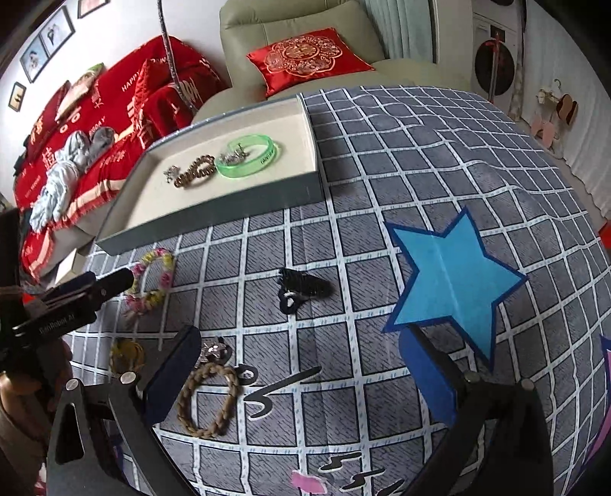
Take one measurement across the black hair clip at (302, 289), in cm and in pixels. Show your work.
True span ≈ 3.8 cm
Edges: (278, 291), (332, 288)
Apparent span = sqrt((332 - 278)^2 + (291 - 288)^2) = 54 px
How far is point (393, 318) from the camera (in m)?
0.14
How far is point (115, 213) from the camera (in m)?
0.26
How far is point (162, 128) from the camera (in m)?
0.68
